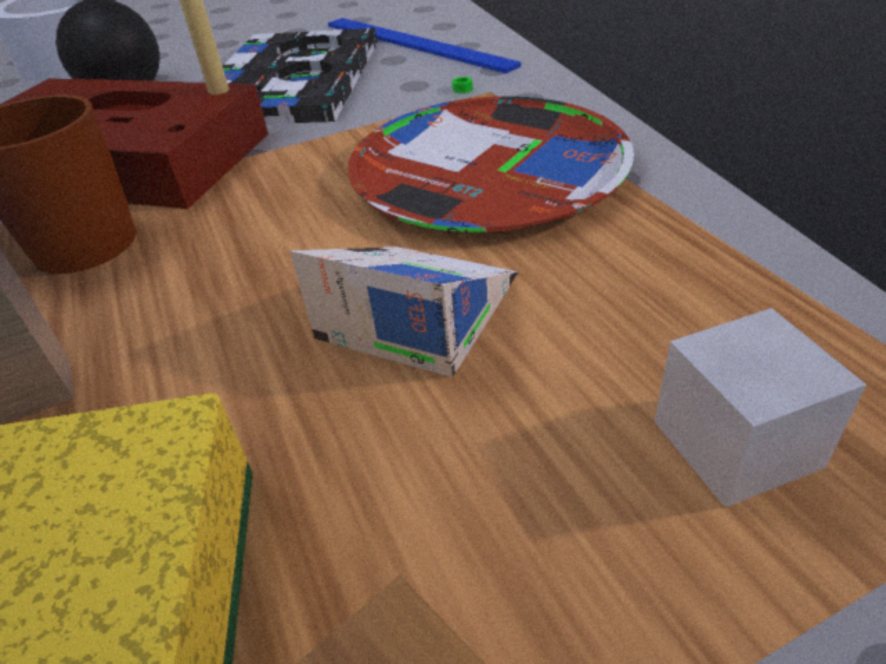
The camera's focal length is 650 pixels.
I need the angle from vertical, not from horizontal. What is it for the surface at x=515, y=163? 90 deg
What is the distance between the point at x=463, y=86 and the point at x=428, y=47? 9.4cm
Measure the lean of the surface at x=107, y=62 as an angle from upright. 1 deg
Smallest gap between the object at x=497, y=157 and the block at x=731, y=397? 11.3cm
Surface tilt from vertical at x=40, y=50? 0 deg
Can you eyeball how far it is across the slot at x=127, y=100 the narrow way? 2.8cm
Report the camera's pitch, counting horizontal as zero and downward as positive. 41 deg
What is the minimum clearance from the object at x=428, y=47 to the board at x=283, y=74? 0.5cm
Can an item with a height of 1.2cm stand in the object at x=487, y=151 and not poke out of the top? no
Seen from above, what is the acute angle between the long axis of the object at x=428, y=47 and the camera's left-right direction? 46 deg
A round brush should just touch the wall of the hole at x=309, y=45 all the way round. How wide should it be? 5.2cm
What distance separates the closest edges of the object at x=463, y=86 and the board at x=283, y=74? 7.2cm
